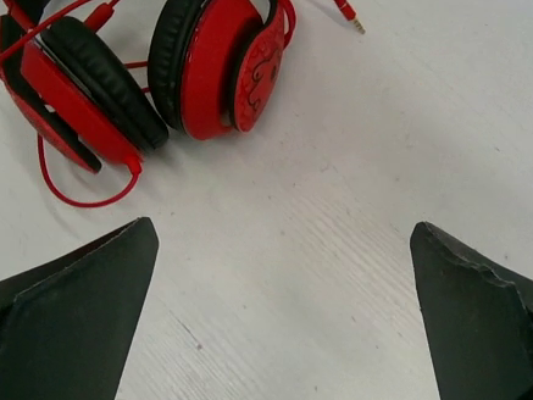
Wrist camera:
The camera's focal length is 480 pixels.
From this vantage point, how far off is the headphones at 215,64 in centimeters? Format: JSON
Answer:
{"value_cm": 24.2}
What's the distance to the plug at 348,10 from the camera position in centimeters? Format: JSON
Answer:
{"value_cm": 32.0}
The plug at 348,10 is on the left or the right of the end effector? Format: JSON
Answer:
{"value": "right"}
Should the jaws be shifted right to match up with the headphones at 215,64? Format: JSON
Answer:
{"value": false}
